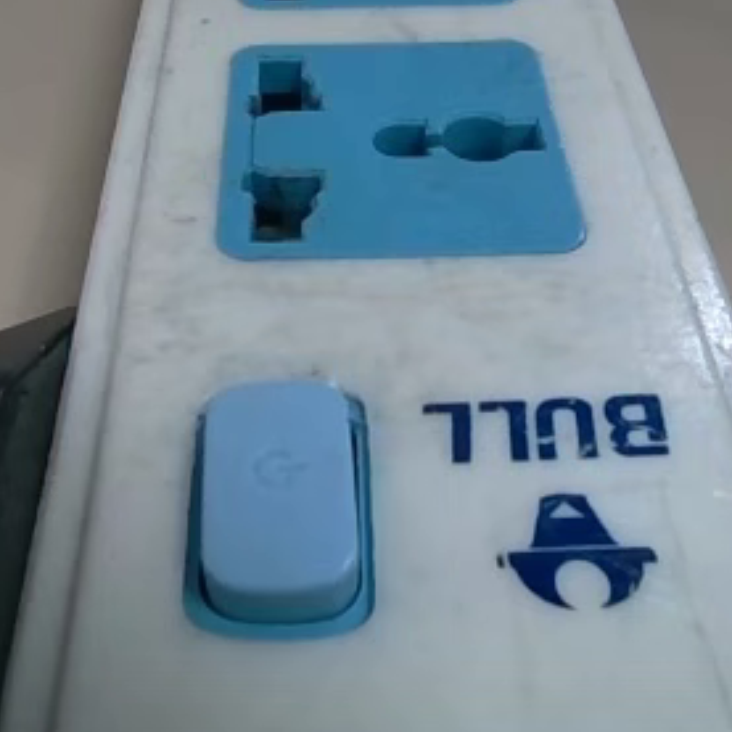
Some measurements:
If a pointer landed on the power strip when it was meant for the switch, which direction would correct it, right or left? left
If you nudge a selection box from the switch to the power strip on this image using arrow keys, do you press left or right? right
